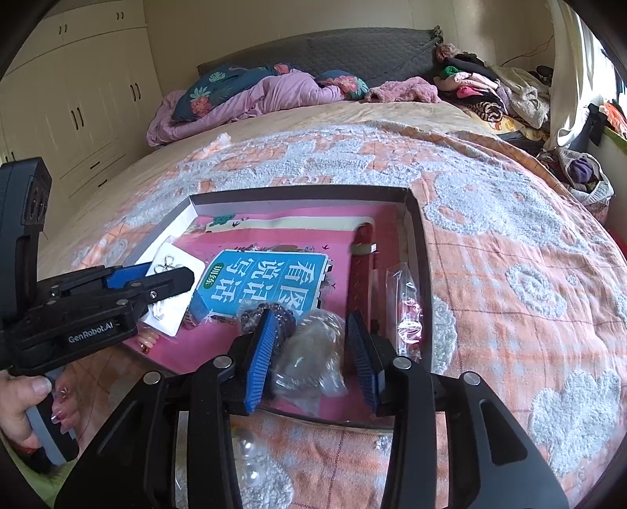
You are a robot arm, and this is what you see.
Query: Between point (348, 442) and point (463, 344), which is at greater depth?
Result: point (463, 344)
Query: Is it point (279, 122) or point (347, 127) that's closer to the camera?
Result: point (347, 127)
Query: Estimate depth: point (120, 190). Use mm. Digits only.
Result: 681
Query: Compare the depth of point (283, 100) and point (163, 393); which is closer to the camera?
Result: point (163, 393)
